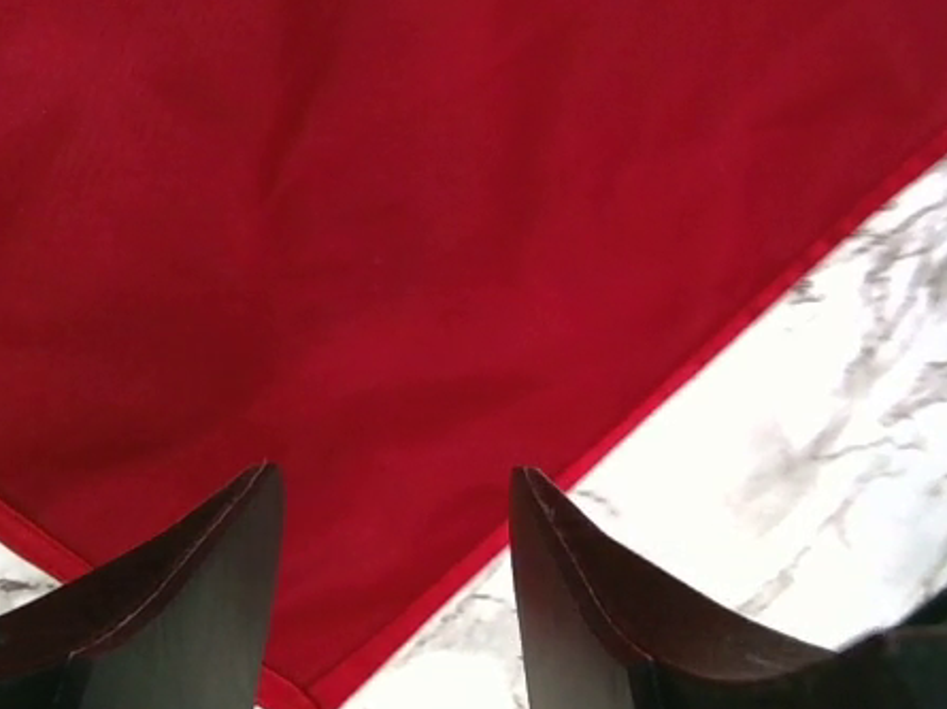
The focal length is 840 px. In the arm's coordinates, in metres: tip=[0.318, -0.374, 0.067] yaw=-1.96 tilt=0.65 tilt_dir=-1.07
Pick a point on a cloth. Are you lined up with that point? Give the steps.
Cloth: pixel (164, 173)
Where the gripper would land, going straight down: (306, 389)
Gap right in the picture ~ -0.026 m
Gap up in the picture ~ 0.050 m
Picture right, in the arm's axes = (cos(yaw), sin(yaw)) = (cos(-1.96), sin(-1.96)) = (-0.379, -0.925)
Picture up, in the arm's axes = (-sin(yaw), cos(yaw)) = (0.925, -0.379)
Move = gap right * picture right + gap up * picture up = -0.026 * (-0.379, -0.925) + 0.050 * (0.925, -0.379) = (0.056, 0.005) m
New position = tip + move = (0.318, -0.374) + (0.056, 0.005) = (0.374, -0.369) m
Distance to move = sqrt(0.056**2 + 0.005**2) = 0.056 m
Lined up (within 0.02 m)? 0.056 >= 0.02, so no
